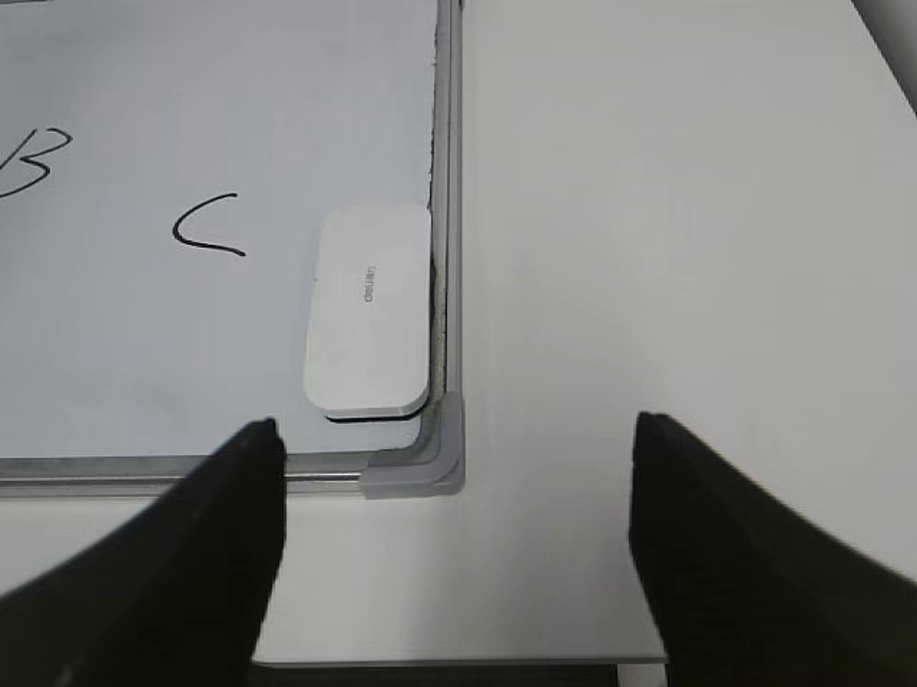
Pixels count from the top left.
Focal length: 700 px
Q: Do you need to move left to be aligned with the blackboard at pixel x=143, y=358?
(A) No
(B) Yes
A: (B)
Q: Which way to the eraser at pixel x=370, y=312 from the tool tip, left or right?
(A) left
(B) right
A: (A)
Q: What is the projected distance from the fingertips to the blackboard at pixel x=143, y=358 along the approach direction?
(A) 25.2 centimetres
(B) 53.7 centimetres
A: (A)
Q: From where this photo was taken, how far away is the eraser at pixel x=370, y=312?
(A) 35.9 centimetres
(B) 18.1 centimetres
A: (A)
